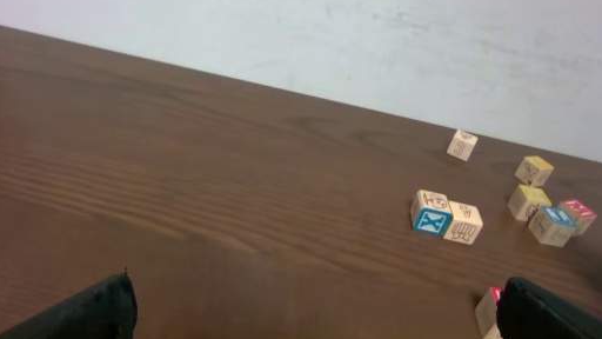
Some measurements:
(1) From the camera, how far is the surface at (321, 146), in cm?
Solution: 48.6 cm from the camera.
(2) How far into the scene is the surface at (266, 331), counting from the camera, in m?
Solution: About 0.266 m.
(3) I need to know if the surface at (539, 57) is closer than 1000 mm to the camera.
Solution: yes
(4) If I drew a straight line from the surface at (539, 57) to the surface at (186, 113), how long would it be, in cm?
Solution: ~50.6 cm
